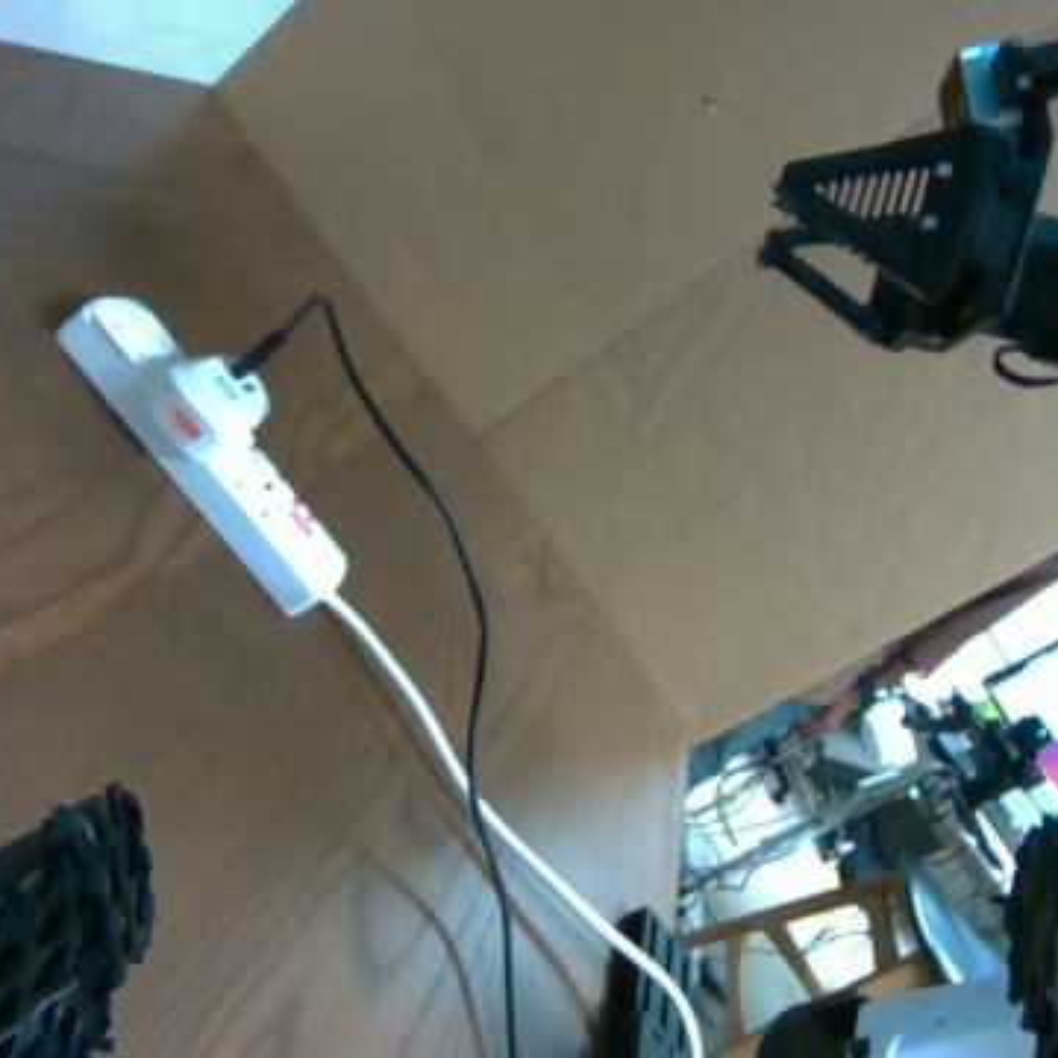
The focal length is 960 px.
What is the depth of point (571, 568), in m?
1.01
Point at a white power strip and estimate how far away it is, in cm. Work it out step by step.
Location: (186, 409)
Edges: (103, 298), (340, 578)
Apparent span = sqrt((340 - 103)^2 + (578 - 298)^2) = 367 px
Actual span ≈ 20.6 cm
Depth = focal length * actual span / apparent span = 960 * 20.6 / 367 = 53.9 cm
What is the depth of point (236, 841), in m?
0.44
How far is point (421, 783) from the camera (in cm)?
58.4
